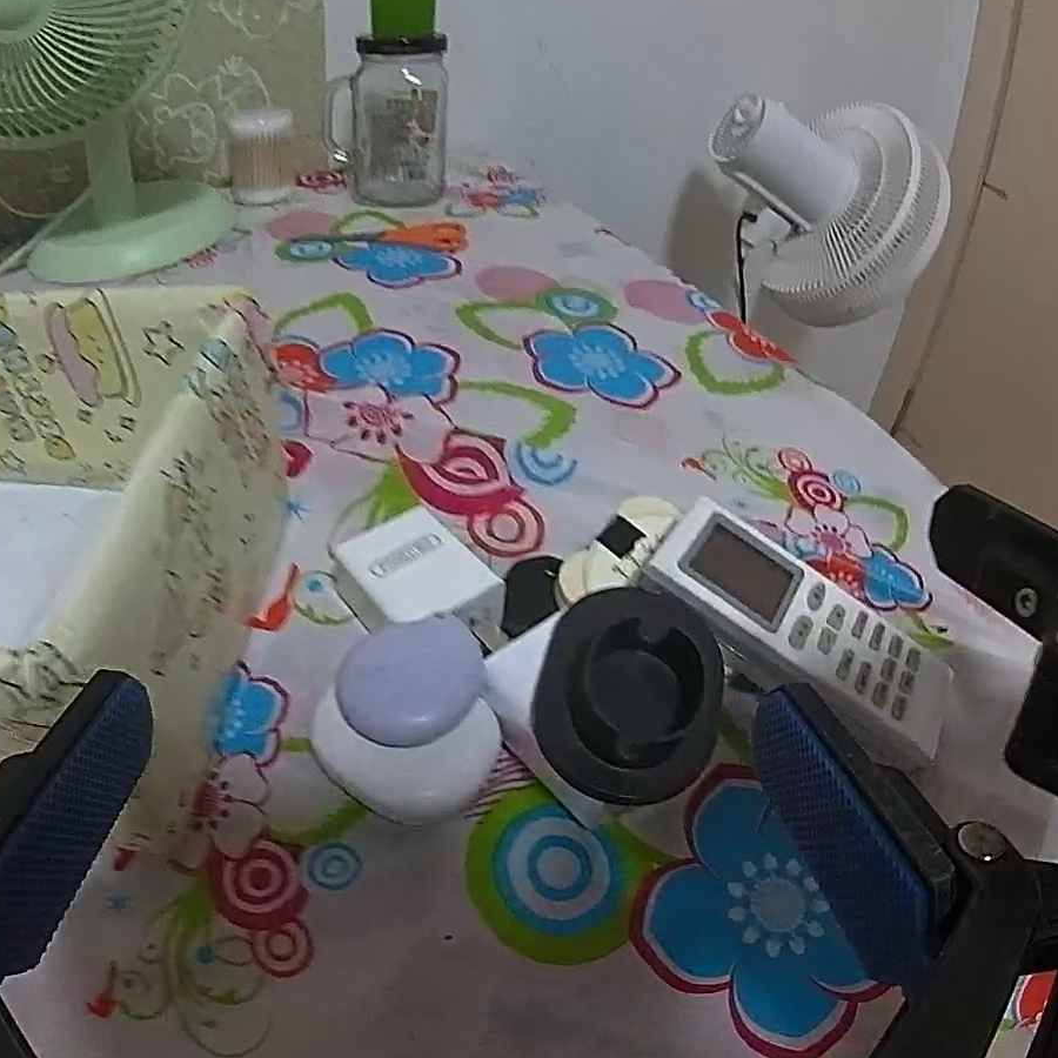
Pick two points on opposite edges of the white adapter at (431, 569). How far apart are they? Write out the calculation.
Physical size ≈ 5.5 cm
Opposite edges: (332, 563), (499, 574)
Apparent size = sqrt((499 - 332)^2 + (574 - 563)^2) = 167 px
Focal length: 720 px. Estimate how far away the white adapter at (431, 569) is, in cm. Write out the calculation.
Distance = focal length * physical size / apparent size = 720 * 5.5 / 167 = 23.7 cm
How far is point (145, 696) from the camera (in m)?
0.10
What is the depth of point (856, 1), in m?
0.72
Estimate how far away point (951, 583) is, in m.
0.26
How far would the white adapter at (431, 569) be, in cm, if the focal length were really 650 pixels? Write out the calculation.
Distance = focal length * physical size / apparent size = 650 * 5.5 / 167 = 21.4 cm
